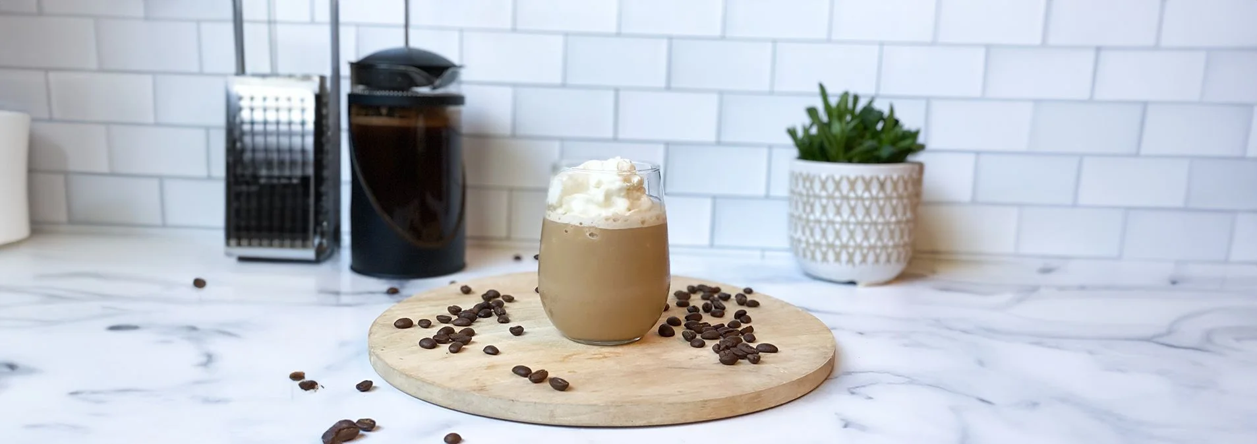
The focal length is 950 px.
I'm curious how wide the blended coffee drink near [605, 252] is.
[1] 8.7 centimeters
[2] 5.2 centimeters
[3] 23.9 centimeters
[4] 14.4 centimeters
[1] 8.7 centimeters
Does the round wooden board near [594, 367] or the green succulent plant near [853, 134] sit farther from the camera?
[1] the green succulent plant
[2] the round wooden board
[1] the green succulent plant
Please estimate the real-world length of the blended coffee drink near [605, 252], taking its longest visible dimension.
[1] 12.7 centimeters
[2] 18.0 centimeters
[1] 12.7 centimeters
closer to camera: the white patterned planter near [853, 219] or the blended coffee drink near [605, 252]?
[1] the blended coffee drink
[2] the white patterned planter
[1] the blended coffee drink
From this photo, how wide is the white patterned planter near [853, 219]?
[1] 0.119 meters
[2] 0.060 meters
[1] 0.119 meters
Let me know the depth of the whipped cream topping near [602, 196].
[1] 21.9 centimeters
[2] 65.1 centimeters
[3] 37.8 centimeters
[2] 65.1 centimeters
